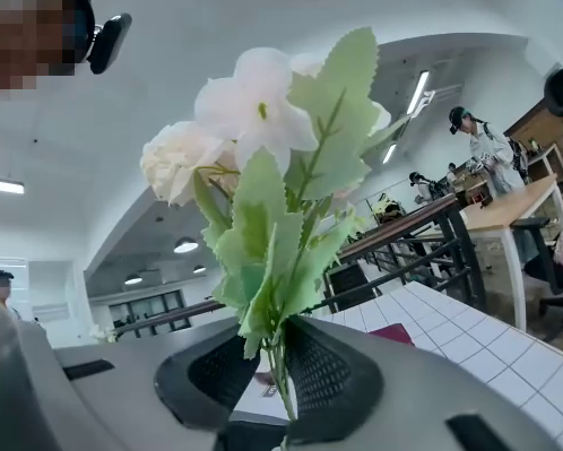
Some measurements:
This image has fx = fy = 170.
please estimate depth for the point at (122, 214)
No need to be exact. Answer in a sentence. -> The point at (122, 214) appears at a camera distance of 1432 millimeters.
Checking: how far is the point at (241, 300) from my camera right now? No need to be exact. Answer in a sentence. -> The point at (241, 300) appears at a camera distance of 77 millimeters.
In this picture, how far from the camera is the point at (118, 205)? No need to be exact. Answer in a sentence. -> The z-distance from the camera to the point at (118, 205) is 1458 millimeters.
I'm trying to figure out if the point at (243, 378) or the point at (178, 112) is closer to the camera. Which? Answer in a sentence. -> Of the point at (243, 378) and the point at (178, 112), the camera is closer to the point at (243, 378).
Tell me the distance between the camera and the point at (410, 313). No need to be exact. Answer in a sentence. -> From where the picture was taken, the point at (410, 313) is about 394 millimeters away.
How far away does the point at (169, 80) sit from the point where this was shot? No need to be exact. Answer in a sentence. -> Relative to the camera, the point at (169, 80) sits at a depth of 1171 millimeters.
How far is the point at (410, 313) located from the point at (243, 378)? No need to be exact. Answer in a sentence. -> A straight line from the point at (410, 313) to the point at (243, 378) would be 534 millimeters long.
